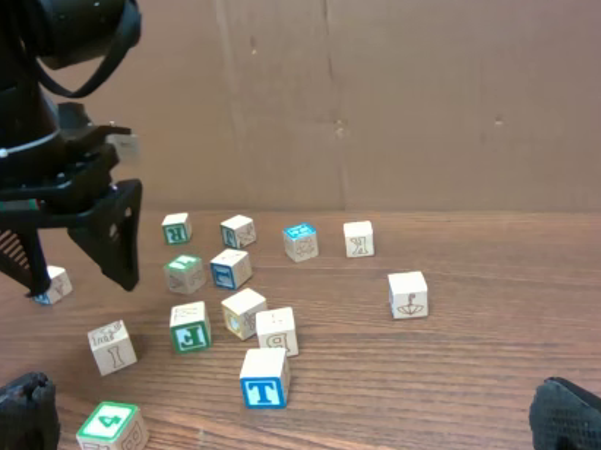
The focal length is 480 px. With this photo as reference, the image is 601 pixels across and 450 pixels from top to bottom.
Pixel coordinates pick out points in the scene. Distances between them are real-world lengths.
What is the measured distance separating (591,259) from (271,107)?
40.7 centimetres

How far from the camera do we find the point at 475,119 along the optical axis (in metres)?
0.54

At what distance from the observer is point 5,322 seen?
0.49m

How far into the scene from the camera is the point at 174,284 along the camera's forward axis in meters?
0.50

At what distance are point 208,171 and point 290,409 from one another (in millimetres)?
435

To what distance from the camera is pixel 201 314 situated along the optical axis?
16.07 inches

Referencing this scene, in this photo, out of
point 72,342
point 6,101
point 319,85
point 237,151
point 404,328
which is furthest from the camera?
point 237,151

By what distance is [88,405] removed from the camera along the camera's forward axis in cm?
36.7

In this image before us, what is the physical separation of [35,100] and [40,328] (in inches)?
11.09

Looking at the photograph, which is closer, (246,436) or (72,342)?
(246,436)

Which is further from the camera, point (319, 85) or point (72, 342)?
point (319, 85)

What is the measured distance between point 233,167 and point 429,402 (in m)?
0.45

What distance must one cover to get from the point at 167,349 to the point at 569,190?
0.47 meters

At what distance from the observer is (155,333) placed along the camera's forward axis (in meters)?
0.44

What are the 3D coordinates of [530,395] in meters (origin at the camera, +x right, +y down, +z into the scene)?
(0.157, 0.117, 0.321)

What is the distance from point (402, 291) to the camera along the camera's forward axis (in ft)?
1.32

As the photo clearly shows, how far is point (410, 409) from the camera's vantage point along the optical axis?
324 millimetres

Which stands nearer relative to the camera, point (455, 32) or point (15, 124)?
point (15, 124)

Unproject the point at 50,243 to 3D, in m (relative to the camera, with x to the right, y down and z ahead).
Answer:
(-0.351, 0.026, 0.667)

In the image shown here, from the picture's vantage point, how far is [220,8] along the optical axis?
583mm

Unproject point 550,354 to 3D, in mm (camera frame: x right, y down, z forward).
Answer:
(188, 97, 352)

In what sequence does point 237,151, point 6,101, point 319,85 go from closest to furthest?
point 6,101 → point 319,85 → point 237,151

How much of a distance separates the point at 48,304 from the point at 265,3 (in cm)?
42.2
